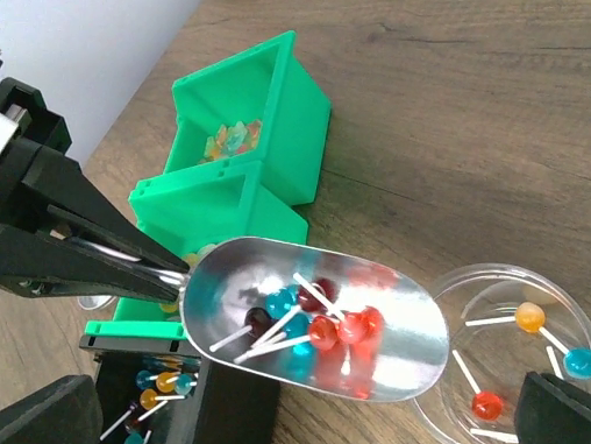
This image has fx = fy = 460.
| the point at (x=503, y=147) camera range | 30 centimetres |
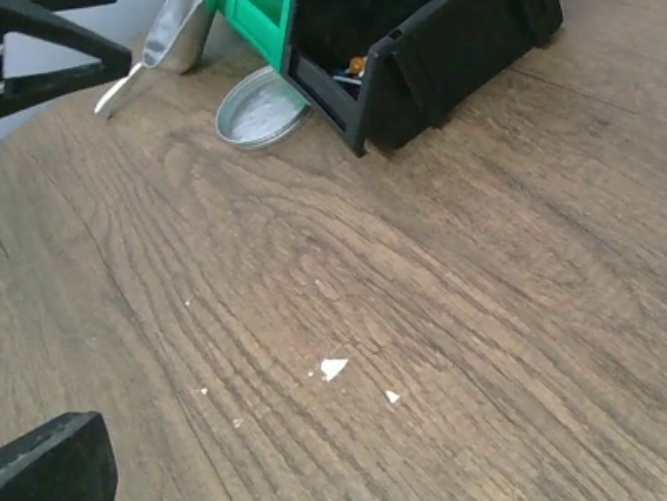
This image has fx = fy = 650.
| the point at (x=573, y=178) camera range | 35 centimetres |
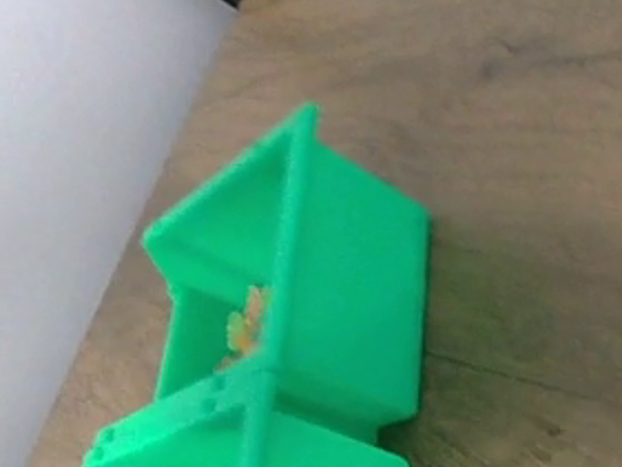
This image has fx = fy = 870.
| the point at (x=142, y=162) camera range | 80 centimetres |
